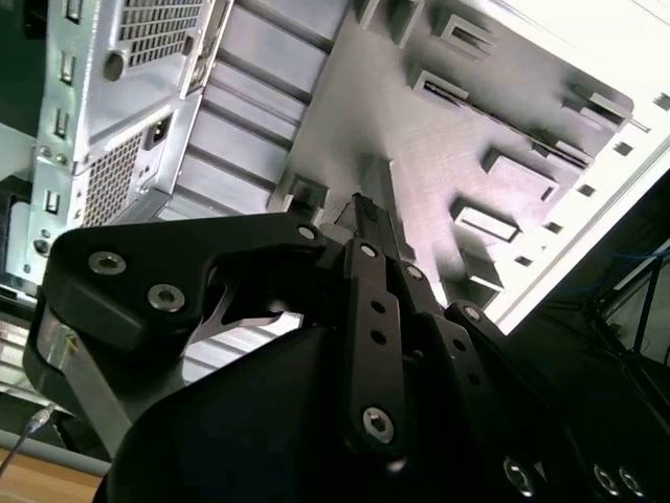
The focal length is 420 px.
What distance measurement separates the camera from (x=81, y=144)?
16.2 centimetres

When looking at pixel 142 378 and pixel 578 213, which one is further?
pixel 578 213

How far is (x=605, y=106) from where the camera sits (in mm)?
276

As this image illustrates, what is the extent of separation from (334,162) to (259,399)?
0.280 metres

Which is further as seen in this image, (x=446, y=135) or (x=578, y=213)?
(x=578, y=213)

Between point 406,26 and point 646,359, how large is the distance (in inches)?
51.12

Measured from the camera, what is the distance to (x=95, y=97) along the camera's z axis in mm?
158

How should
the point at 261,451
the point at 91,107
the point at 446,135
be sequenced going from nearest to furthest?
the point at 261,451
the point at 91,107
the point at 446,135

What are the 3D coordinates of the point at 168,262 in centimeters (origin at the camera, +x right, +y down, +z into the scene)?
(-3.4, 0.3, 8.4)

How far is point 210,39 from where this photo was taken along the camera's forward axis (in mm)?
264

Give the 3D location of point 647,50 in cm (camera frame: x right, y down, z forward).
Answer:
(21.7, -13.6, 28.4)

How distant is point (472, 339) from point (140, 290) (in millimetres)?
86

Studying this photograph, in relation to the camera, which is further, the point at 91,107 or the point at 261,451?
the point at 91,107

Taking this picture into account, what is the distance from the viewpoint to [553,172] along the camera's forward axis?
12.83 inches

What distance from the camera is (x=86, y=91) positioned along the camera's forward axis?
0.491 feet

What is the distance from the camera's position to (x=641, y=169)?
1.085 feet

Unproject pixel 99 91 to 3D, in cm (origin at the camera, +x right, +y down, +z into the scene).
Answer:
(-9.0, -6.0, 15.8)

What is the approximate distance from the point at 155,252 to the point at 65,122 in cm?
10.9

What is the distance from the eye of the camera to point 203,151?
13.38 inches

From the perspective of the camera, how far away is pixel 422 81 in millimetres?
274

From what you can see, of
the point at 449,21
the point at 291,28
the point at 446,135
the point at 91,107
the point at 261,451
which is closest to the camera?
the point at 261,451

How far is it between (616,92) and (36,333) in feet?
1.189

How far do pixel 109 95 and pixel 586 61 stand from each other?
0.304 meters
